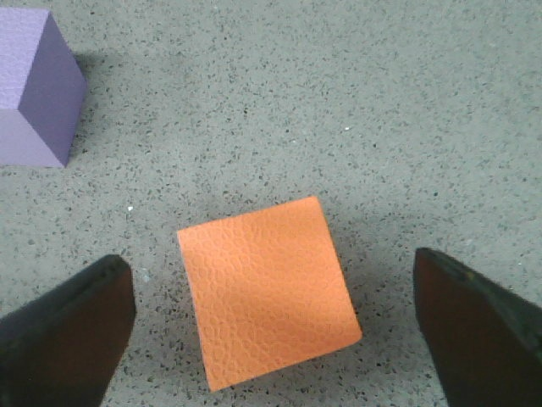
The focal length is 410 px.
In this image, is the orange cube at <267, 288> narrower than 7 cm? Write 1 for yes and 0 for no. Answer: 1
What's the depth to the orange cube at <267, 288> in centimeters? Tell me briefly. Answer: 15.7 cm, roughly.
